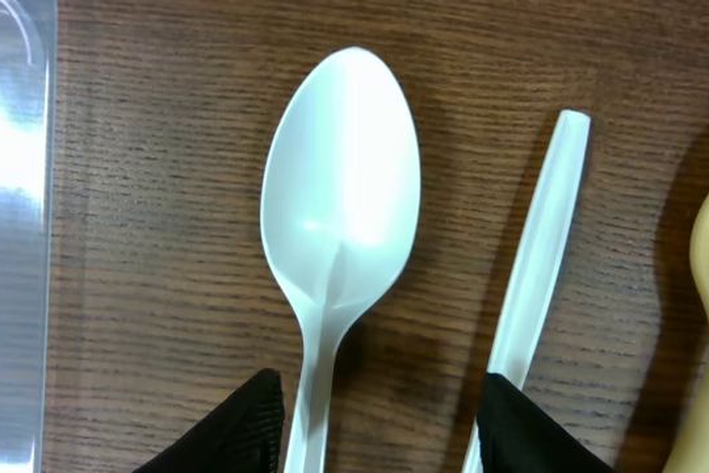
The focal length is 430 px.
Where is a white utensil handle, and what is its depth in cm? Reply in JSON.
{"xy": [538, 255], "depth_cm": 10.8}
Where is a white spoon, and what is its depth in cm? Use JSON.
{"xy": [340, 192], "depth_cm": 9.9}
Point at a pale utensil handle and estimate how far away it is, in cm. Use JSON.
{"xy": [705, 451], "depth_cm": 10.7}
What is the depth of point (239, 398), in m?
0.076
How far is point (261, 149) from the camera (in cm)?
11.1
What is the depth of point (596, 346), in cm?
11.2
